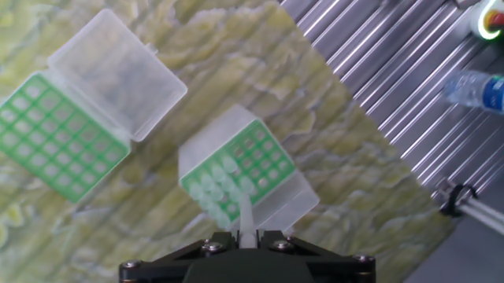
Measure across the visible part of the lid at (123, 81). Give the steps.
Actual span ~ 14.8 cm
Edges: (76, 34), (160, 119)
Span in the image = sqrt((160 - 76)**2 + (119 - 34)**2) = 120 px
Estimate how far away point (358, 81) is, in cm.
59.9
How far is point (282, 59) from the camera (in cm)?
55.2
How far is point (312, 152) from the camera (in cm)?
61.2
